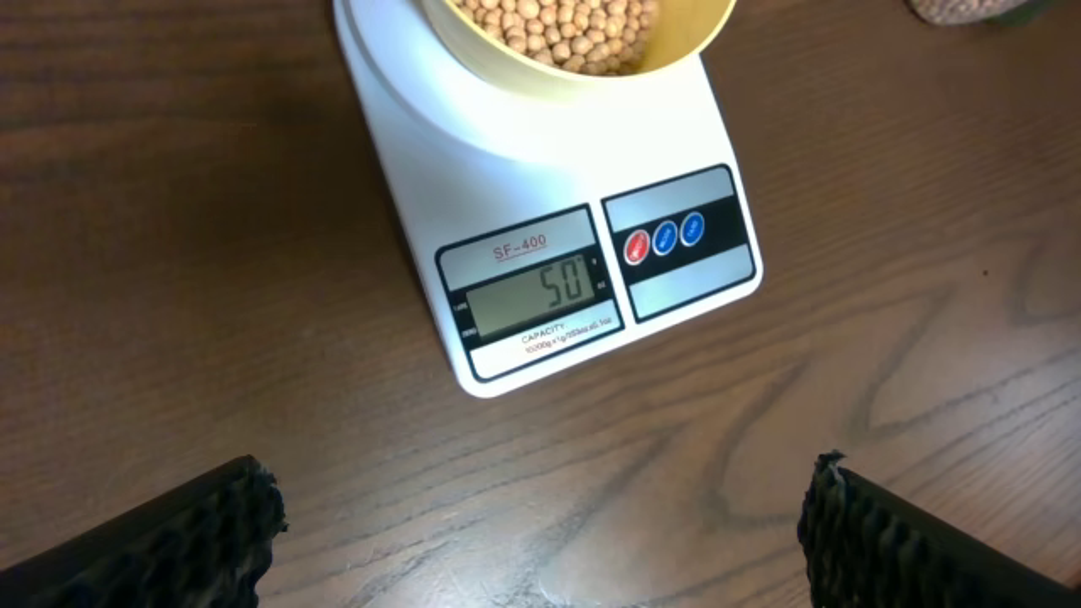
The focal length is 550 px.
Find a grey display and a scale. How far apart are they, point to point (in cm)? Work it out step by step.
Grey display: pixel (549, 287), depth: about 22.3 cm
Scale: pixel (571, 201), depth: about 22.5 cm
Gap in the image plane: about 3.6 cm
Depth gap = 22.5 - 22.3 = 0.2 cm
Total distance = sqrt(gap in the image plane^2 + depth gap^2) = sqrt(3.6^2 + 0.2^2) = 3.6 cm
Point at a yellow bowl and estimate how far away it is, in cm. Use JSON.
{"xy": [509, 76], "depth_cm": 17.8}
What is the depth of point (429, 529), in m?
0.22
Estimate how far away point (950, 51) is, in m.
0.33
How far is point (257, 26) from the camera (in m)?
0.22
